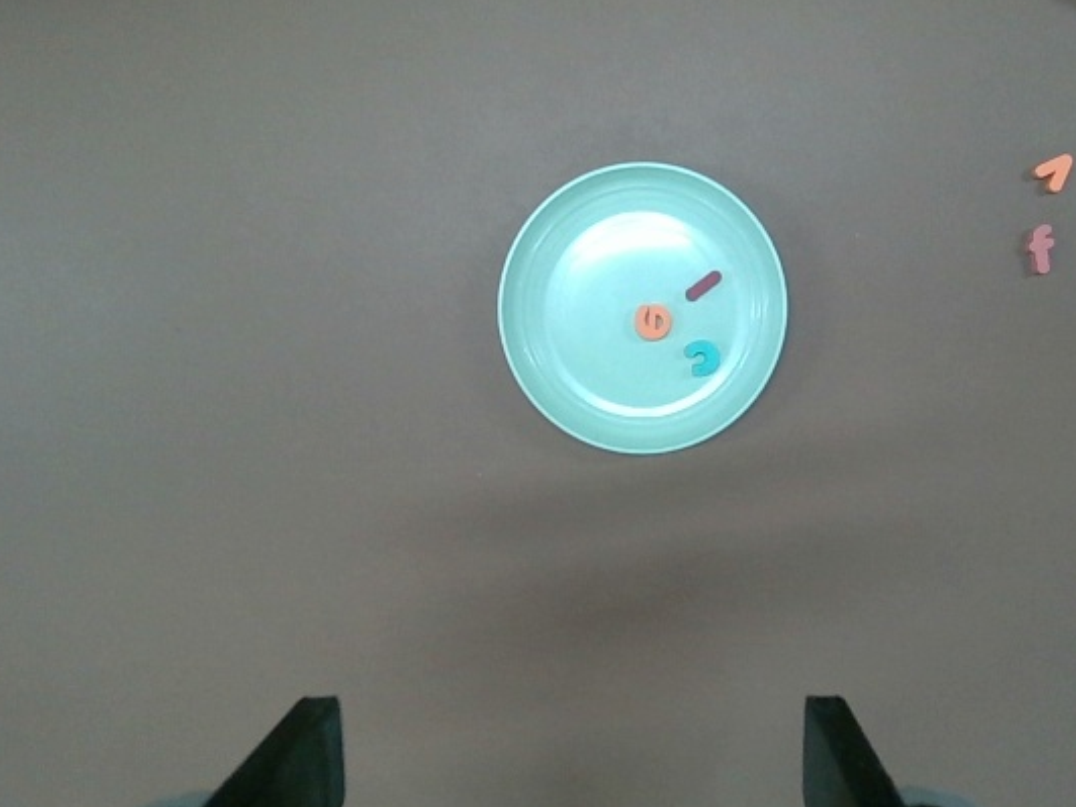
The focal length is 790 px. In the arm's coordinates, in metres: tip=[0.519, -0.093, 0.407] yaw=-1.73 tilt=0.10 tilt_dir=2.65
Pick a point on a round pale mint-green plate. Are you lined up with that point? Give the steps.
Round pale mint-green plate: pixel (630, 235)
Spot straight below the gripper: (629, 399)
Offset right in the picture ≈ 0.003 m
Offset up in the picture ≈ 0.115 m
Picture right, in the arm's axes = (cos(yaw), sin(yaw)) = (cos(-1.73), sin(-1.73)) = (-0.159, -0.987)
Picture up, in the arm's axes = (-sin(yaw), cos(yaw)) = (0.987, -0.159)
Move = offset right × picture right + offset up × picture up = 0.003 × (-0.159, -0.987) + 0.115 × (0.987, -0.159) = (0.113, -0.021) m
Goal = tip + move = (0.519, -0.093) + (0.113, -0.021) = (0.632, -0.114) m
Length of the move = √(0.113² + (-0.021)²) = 0.115 m
Lined up (within 0.02 m)? 0.115 ≥ 0.02, so no
